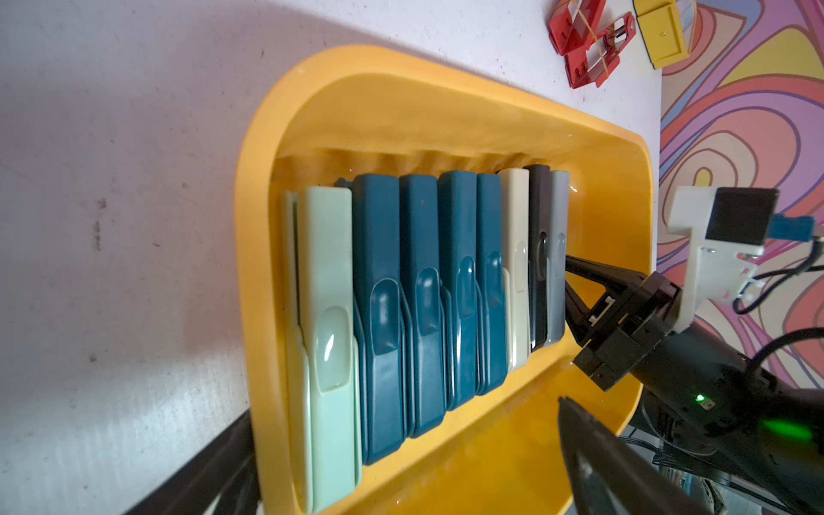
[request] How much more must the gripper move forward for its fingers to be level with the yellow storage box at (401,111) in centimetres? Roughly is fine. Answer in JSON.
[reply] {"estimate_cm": 7}
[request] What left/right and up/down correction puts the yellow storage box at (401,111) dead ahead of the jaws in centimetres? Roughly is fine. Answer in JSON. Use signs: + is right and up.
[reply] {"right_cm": 0, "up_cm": 8}
